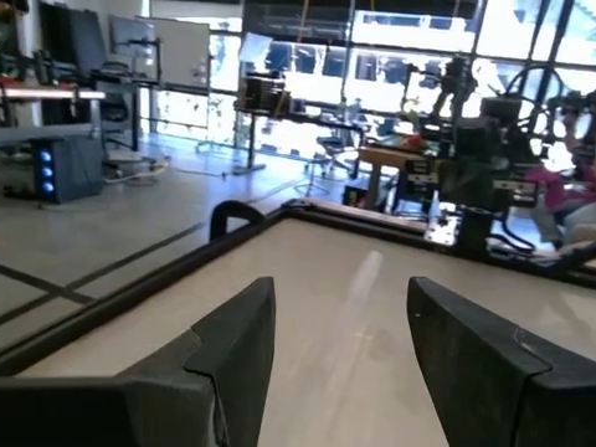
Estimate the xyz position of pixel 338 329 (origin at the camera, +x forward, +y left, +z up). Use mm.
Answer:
(460, -47, -122)

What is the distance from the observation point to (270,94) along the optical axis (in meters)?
4.226

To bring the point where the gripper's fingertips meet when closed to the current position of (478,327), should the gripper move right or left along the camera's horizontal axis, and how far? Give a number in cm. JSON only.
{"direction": "right", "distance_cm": 2.2}

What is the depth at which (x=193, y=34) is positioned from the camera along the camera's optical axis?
14.860 feet

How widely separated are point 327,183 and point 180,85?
204.9 cm

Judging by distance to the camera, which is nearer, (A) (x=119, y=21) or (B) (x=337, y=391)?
(B) (x=337, y=391)

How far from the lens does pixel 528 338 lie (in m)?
0.070

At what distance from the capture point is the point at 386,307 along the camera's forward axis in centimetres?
52.3

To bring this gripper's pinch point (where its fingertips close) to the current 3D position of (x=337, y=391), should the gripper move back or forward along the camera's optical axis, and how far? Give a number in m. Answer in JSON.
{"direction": "forward", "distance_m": 0.249}

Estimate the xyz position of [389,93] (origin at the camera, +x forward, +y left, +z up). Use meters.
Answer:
(4.416, -1.007, 1.428)

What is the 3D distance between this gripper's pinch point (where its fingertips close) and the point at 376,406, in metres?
0.282

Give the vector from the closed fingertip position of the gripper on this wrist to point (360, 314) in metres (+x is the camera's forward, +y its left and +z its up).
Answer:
(0.388, -0.066, -0.093)

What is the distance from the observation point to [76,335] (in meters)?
0.391

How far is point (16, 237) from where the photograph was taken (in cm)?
255.8

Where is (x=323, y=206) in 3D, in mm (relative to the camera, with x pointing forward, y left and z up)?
(901, -57, 37)

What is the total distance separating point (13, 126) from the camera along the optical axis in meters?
3.083

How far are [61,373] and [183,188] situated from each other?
153.47 inches

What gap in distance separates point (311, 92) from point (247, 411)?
4803mm

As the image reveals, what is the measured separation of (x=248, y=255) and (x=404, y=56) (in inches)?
170.17

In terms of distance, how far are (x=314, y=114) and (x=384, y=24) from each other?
1.211 meters

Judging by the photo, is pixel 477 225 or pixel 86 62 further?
pixel 86 62

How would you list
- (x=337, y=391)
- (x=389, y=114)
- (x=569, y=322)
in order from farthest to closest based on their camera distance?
(x=389, y=114) → (x=569, y=322) → (x=337, y=391)

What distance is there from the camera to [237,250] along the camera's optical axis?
2.125ft

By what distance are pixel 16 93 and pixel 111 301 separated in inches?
125.01

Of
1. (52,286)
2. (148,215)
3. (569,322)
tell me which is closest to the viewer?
(569,322)

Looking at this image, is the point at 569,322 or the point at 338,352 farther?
the point at 569,322

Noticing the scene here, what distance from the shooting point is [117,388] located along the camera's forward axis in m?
0.035
